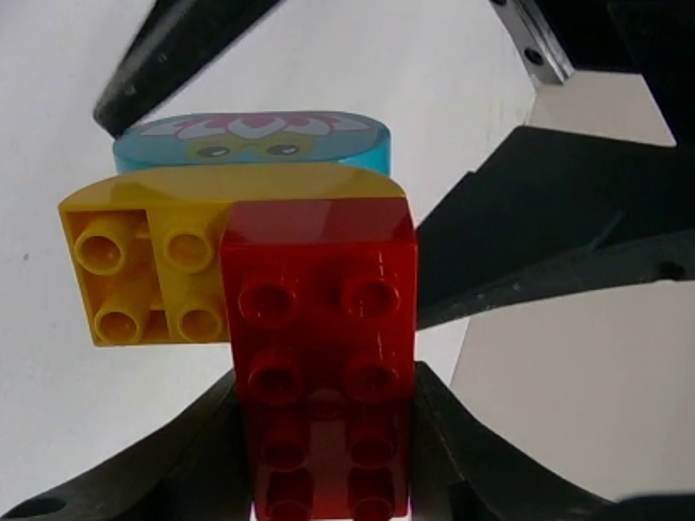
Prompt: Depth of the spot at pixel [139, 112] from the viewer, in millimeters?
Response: It's about 131 mm away.

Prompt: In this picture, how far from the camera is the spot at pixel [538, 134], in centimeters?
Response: Looks like 18.5 cm.

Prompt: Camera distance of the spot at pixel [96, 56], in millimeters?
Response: It's roughly 343 mm from the lens.

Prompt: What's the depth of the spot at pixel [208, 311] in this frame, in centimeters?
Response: Roughly 12.7 cm from the viewpoint.

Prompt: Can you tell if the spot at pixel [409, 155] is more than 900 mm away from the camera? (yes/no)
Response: no

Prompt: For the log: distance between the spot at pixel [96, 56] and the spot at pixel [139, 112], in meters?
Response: It's about 0.241 m.

